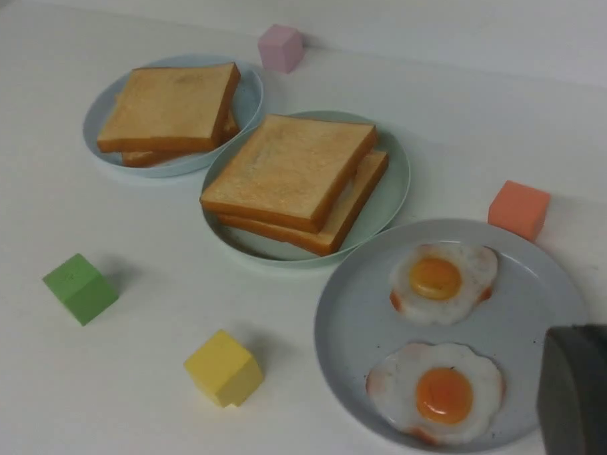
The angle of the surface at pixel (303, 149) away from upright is 81 degrees.
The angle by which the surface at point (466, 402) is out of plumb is 78 degrees.
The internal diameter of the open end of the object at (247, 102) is 7.1 inches.
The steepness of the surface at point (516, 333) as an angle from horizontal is 0 degrees.
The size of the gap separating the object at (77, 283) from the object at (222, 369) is 4.5 inches.
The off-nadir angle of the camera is 43 degrees.
